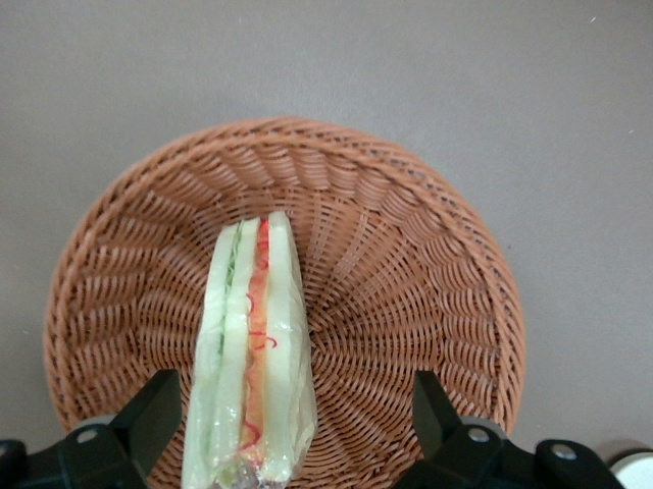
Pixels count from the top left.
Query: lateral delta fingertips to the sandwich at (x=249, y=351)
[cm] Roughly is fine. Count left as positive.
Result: 3
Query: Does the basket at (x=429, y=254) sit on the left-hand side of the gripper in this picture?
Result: no
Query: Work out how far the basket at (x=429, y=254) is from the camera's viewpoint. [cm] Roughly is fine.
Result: 26
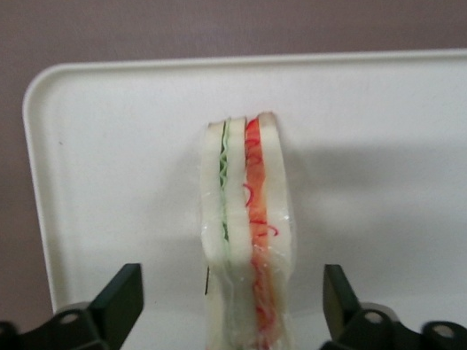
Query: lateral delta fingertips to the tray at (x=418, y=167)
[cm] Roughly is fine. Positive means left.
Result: -13
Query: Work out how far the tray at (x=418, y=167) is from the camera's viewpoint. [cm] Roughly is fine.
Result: 25
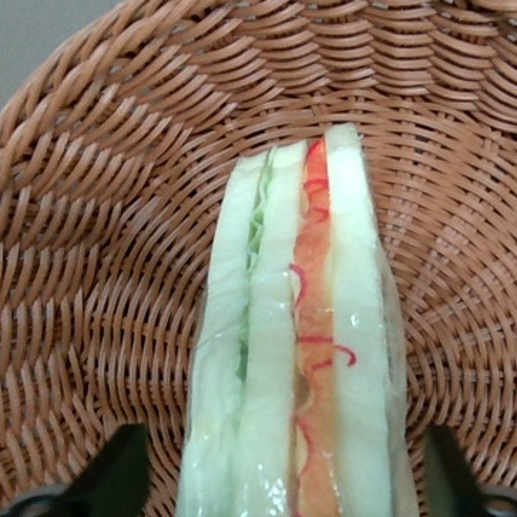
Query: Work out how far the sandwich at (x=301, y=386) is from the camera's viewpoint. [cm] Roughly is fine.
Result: 13
